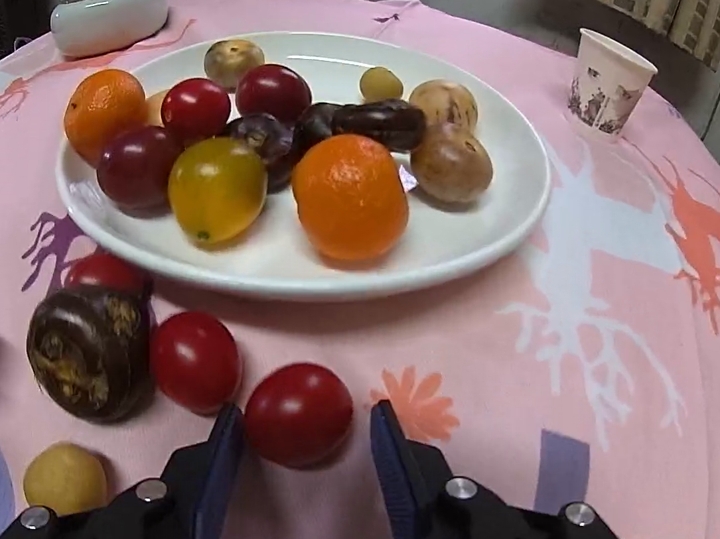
To move the small yellow fruit at [65, 477] farther from the middle of the picture, which way would it have to go, right or left? left
Imagine a barrier running down the right edge of the frame. Which would be nearer to it sideways, the small yellow fruit at [65, 477] or the red tomato at [298, 414]? the red tomato
If y grows downward from the top of the photo, does the small yellow fruit at [65, 477] have a smaller y than the dark wrinkled fruit at [88, 353]? no
If the dark wrinkled fruit at [88, 353] rolls and bumps the red tomato at [298, 414], does the red tomato at [298, 414] get pushed right or left as the camera sees it? right
